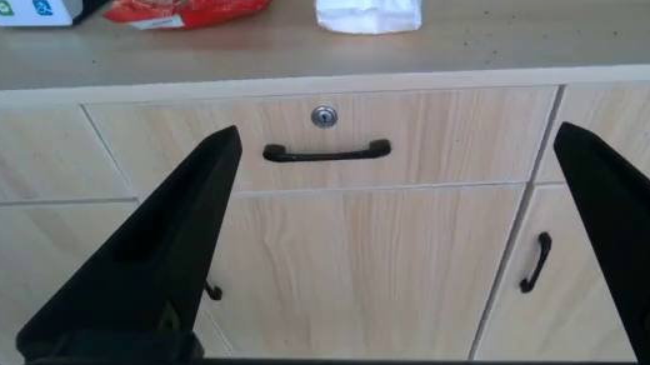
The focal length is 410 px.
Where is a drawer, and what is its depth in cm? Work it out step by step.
Location: (463, 135)
Edges: (112, 149), (541, 134)
Apparent size = √((541 − 112)² + (149 − 134)²) = 429 px
Physical size ≈ 41.8 cm
Depth = focal length × physical size ÷ apparent size = 410 × 41.8 ÷ 429 = 39.9 cm
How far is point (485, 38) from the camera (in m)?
0.406
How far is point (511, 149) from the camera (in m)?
0.416
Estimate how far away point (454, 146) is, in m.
0.407
